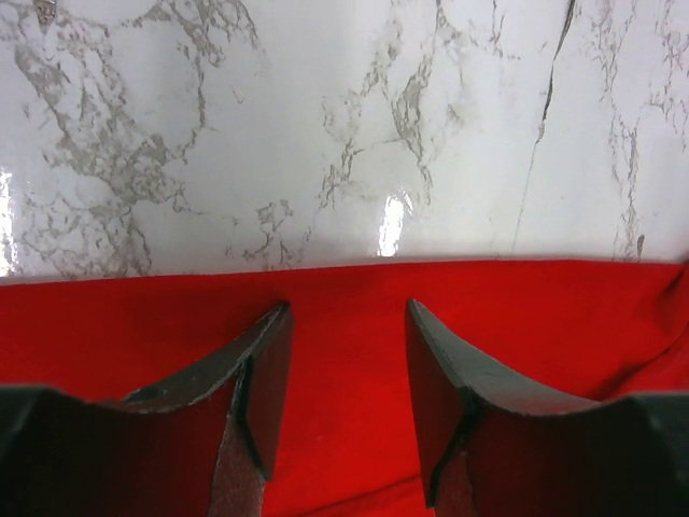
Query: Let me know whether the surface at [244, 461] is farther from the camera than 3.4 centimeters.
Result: Yes.
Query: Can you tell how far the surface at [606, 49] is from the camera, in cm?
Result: I'd say 19.5 centimeters.
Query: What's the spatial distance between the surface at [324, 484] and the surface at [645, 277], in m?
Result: approx 0.220 meters
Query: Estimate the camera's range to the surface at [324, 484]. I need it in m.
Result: It's about 0.181 meters away.
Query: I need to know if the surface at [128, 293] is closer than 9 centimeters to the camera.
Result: No.
